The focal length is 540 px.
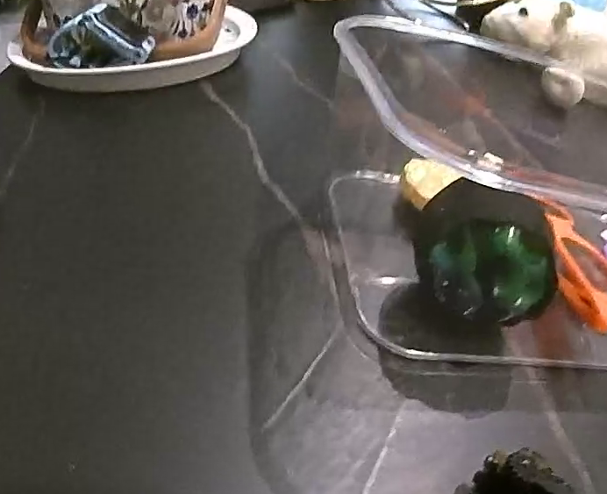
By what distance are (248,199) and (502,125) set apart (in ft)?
0.520

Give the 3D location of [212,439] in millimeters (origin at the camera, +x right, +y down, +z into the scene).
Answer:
(-31, 67, 178)

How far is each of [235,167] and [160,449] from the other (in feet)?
0.595

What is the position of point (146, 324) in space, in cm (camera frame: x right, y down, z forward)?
(-6.4, 3.1, 21.3)

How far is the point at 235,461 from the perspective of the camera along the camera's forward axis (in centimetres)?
17.3

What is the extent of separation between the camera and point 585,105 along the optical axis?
0.974 ft

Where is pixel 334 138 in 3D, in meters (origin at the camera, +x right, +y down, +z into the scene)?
(0.022, -0.070, 0.346)

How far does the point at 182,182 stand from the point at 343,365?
0.141m

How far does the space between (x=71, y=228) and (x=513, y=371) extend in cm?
22.0

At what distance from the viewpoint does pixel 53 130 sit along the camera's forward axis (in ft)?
1.083

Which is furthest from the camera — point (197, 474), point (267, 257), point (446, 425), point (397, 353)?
point (267, 257)

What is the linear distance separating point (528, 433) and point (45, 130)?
13.03 inches

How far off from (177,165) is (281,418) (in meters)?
0.173

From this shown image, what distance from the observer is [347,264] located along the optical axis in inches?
10.08

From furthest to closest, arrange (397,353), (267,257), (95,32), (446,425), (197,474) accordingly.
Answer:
1. (95,32)
2. (267,257)
3. (397,353)
4. (446,425)
5. (197,474)

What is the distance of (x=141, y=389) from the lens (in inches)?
7.45

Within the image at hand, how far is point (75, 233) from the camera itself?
0.252 m

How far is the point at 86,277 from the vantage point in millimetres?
229

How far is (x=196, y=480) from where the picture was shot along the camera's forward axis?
16.5 centimetres

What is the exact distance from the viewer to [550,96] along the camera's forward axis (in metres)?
0.293

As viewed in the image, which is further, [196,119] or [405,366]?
[196,119]

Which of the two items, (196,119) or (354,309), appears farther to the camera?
(196,119)
